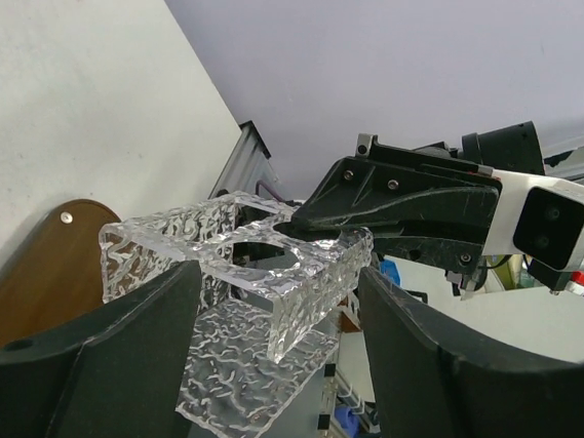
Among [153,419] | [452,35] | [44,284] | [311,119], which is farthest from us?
[311,119]

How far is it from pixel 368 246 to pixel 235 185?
1.796 ft

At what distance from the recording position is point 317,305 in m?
0.171

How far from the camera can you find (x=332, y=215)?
214 mm

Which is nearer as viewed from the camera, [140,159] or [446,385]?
[446,385]

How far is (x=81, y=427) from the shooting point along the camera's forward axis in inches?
2.65

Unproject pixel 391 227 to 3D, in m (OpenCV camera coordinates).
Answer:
(0.058, 0.005, 0.236)

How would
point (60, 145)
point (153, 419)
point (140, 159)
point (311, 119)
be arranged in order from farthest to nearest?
point (311, 119)
point (140, 159)
point (60, 145)
point (153, 419)

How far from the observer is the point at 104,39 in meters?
0.523

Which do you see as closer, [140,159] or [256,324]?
[256,324]

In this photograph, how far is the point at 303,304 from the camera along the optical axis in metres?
0.157

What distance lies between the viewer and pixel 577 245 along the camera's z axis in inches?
8.62

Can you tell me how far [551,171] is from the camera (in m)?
0.779

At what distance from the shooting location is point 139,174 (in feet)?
1.735

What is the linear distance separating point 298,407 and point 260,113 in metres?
0.590

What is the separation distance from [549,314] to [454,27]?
205.0 cm

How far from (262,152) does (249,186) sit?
11.4 centimetres

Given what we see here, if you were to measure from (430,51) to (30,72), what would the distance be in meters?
0.602

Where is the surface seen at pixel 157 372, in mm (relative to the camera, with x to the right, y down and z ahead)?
(-35, 40, 103)

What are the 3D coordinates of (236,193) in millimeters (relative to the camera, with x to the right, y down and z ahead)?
(-35, -16, 256)

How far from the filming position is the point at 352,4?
0.663 meters

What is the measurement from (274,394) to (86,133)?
401mm

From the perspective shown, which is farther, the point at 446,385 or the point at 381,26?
the point at 381,26
